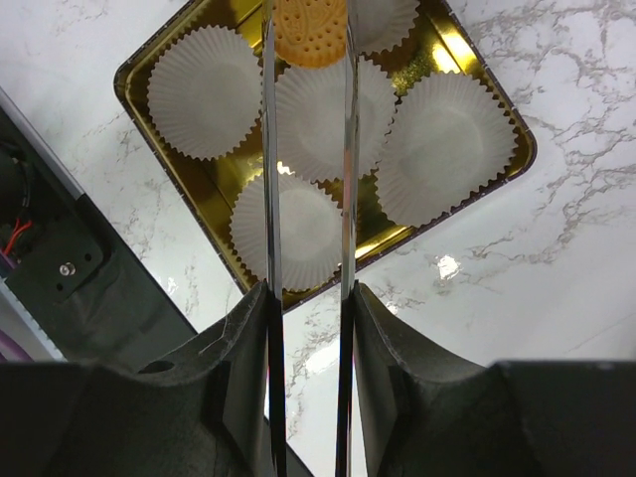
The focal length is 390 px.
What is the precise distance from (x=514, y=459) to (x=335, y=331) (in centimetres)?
24.8

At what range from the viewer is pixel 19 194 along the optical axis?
288mm

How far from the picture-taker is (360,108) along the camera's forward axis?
0.701 ft

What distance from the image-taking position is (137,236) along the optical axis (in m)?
0.299

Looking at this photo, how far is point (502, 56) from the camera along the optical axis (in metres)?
0.221

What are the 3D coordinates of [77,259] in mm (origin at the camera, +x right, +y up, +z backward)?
(-187, -16, -302)

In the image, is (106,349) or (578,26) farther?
(106,349)

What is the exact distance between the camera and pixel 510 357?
248 millimetres

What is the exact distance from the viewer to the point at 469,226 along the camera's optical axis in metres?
0.241

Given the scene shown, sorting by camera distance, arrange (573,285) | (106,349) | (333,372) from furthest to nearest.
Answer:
(106,349) → (333,372) → (573,285)

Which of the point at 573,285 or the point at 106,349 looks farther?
the point at 106,349

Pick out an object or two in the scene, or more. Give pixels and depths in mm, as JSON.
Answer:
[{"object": "gold tin", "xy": [457, 50], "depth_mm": 197}]

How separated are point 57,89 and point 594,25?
35.9 cm

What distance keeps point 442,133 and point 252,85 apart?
11.1cm

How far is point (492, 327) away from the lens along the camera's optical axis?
0.248 meters

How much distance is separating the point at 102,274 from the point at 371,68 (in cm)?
25.4

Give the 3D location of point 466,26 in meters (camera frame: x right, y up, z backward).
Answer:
(0.087, 0.123, -0.223)

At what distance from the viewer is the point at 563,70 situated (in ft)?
0.706
